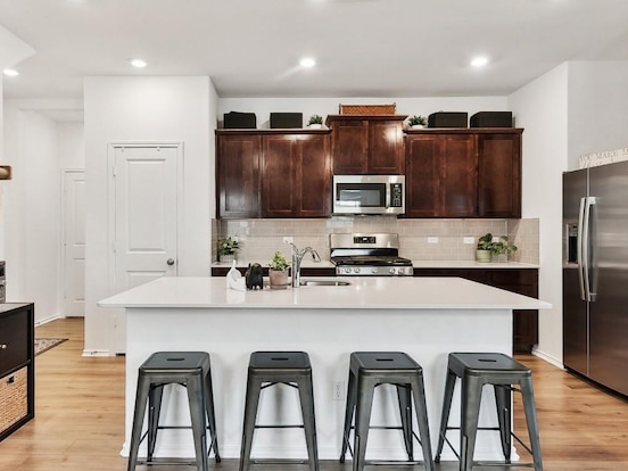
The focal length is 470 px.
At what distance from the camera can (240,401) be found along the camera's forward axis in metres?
2.59

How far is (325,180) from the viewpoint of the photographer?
5109mm

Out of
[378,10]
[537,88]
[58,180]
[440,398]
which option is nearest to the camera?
[440,398]

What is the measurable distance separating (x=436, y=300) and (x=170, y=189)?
3.07m

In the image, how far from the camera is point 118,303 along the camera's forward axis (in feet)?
7.51

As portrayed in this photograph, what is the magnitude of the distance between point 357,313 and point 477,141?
3.32 m

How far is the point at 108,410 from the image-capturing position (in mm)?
3226

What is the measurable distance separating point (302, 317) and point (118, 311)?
268 cm

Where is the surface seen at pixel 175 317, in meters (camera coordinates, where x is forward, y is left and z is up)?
(2.56, 0.76, -0.45)

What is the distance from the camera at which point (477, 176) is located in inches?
205

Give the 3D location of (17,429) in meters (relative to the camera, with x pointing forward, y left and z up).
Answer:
(2.89, 1.85, -1.21)

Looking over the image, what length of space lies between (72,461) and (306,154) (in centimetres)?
356

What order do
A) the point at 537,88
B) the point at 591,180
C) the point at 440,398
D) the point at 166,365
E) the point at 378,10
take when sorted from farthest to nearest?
the point at 537,88, the point at 591,180, the point at 378,10, the point at 440,398, the point at 166,365

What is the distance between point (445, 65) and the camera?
4.42 metres

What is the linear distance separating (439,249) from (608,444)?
2.88 m

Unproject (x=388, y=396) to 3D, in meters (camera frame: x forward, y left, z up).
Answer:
(2.63, -0.41, -0.89)

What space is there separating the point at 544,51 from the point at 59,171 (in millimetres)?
5952

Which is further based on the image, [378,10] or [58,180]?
[58,180]

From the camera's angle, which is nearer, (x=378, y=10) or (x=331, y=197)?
(x=378, y=10)

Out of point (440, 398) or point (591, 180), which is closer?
point (440, 398)

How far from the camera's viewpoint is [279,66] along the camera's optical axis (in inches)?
171

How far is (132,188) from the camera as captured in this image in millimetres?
4584

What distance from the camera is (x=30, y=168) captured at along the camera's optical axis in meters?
5.80
